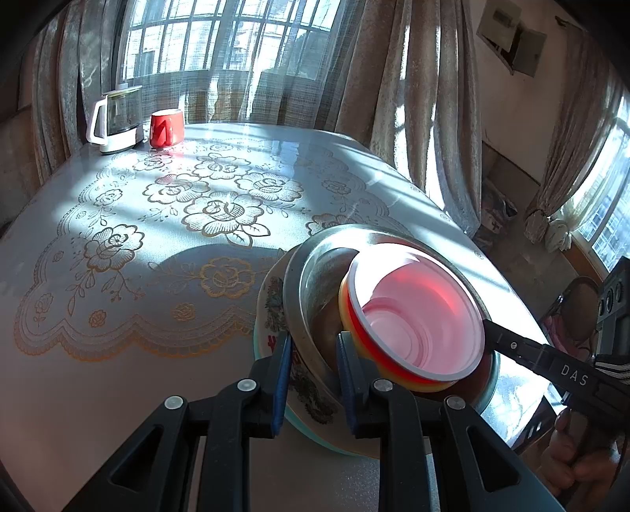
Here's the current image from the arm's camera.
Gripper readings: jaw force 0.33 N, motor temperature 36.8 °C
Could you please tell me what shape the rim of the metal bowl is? The rim of the metal bowl is round.
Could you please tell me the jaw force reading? 0.33 N
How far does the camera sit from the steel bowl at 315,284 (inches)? 6.7 inches
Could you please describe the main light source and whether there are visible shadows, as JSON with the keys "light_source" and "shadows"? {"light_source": "daylight through windows", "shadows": true}
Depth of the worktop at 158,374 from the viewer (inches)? 5.8 inches
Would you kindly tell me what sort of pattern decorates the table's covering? A floral pattern
